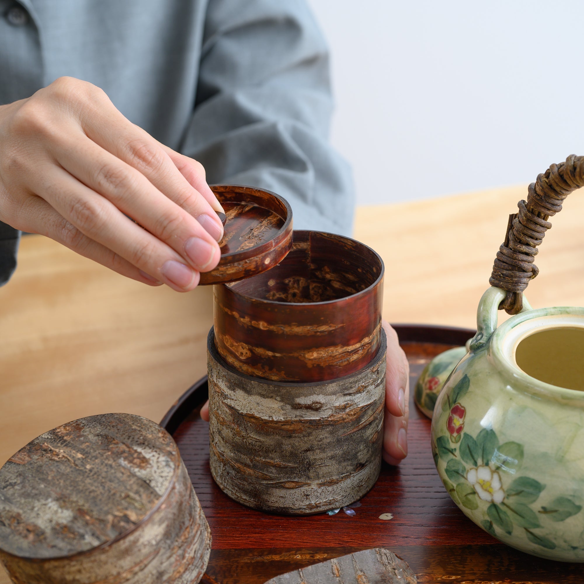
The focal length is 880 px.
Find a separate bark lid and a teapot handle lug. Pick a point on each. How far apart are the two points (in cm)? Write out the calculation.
Separate bark lid: at (250, 232), depth ≈ 38.2 cm
Teapot handle lug: at (490, 316), depth ≈ 38.7 cm
Gap across the image ≈ 11.1 cm
Depth gap = 38.7 − 38.2 = 0.5 cm
Distance = √(gap across the image² + depth gap²) = √(11.1² + 0.5²) = 11.1 cm
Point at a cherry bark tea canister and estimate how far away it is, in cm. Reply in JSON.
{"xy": [298, 378], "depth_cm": 37.1}
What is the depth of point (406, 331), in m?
0.524
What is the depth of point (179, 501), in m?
0.336
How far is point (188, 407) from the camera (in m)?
0.468
